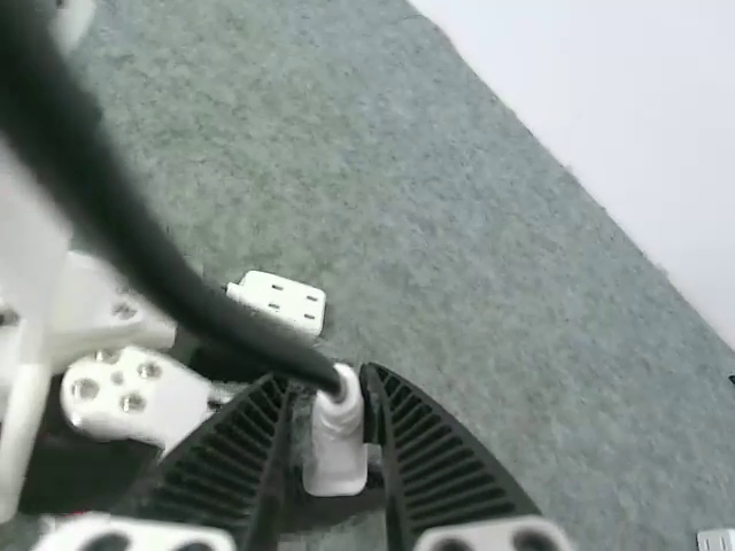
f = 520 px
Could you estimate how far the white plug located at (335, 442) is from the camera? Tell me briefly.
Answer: Roughly 11.7 cm.
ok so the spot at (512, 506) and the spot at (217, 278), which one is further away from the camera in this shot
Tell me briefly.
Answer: I think the spot at (217, 278).
